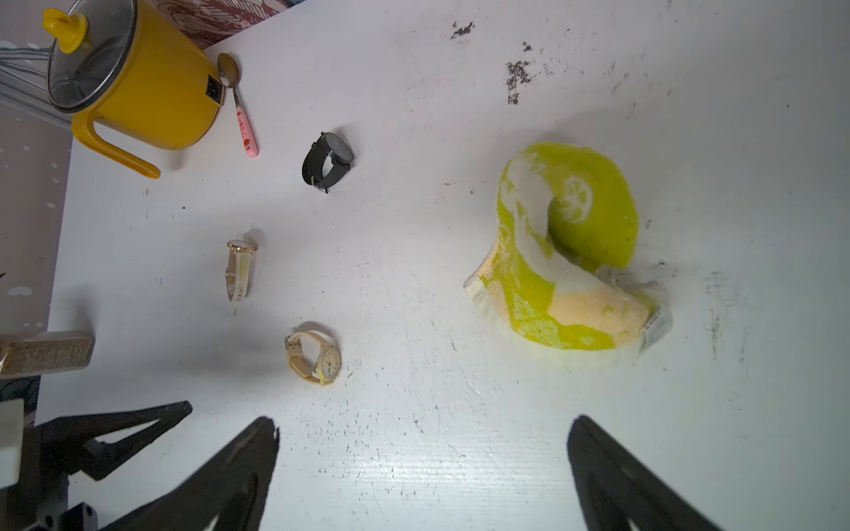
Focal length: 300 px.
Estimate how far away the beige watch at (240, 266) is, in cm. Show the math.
Real size ≈ 7.3 cm
Edge pixels: (238, 300), (242, 240)
Apparent size = √((242 - 238)² + (300 - 240)²) = 60 px
Distance from the camera = focal length · real size / apparent size = 300 · 7.3 / 60 = 36.5 cm
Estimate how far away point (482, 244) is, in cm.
30.8
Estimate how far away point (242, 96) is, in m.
0.453
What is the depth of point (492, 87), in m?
0.329
